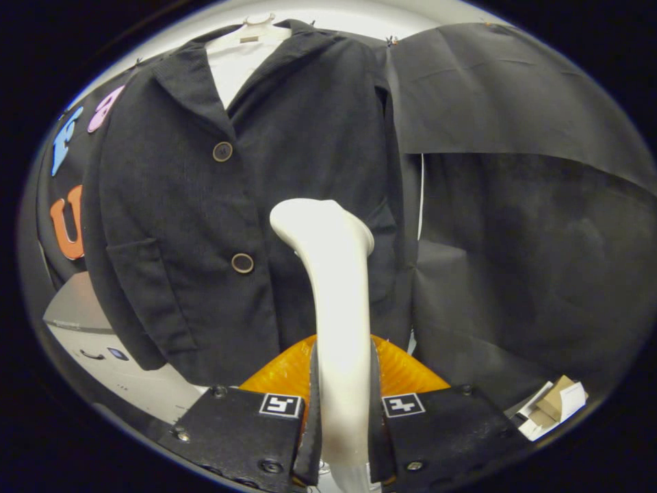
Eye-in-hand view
Straight-line distance, the garment steamer at column 338, row 300 to the surface at column 375, row 92: 31.0 centimeters.
The surface at column 244, row 309 has a depth from the camera of 22.6 centimeters.
The garment steamer at column 338, row 300 sits 11.5 centimeters from the camera.
Looking at the surface at column 434, row 214 and the surface at column 382, row 222, the one further back is the surface at column 434, row 214.
